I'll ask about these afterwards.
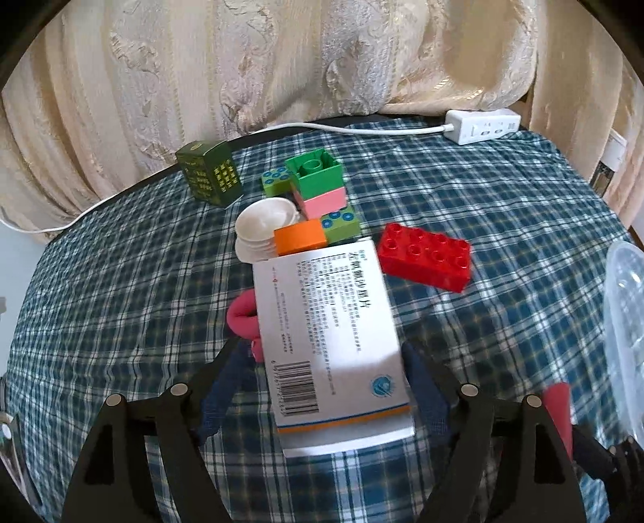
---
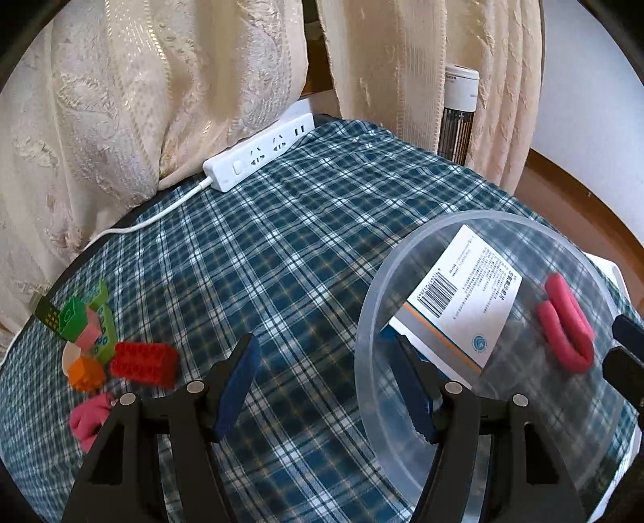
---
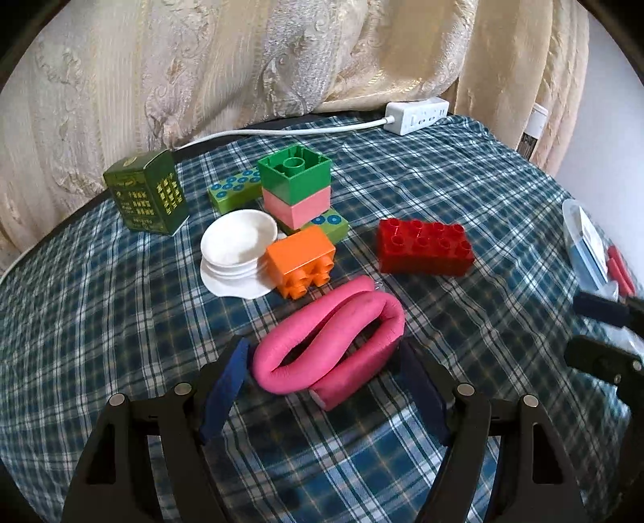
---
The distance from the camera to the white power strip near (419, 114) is 29cm.
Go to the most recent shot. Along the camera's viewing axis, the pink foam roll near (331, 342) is 10cm out.
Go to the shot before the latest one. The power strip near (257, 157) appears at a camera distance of 30cm.
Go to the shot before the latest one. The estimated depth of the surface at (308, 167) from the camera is 29cm.
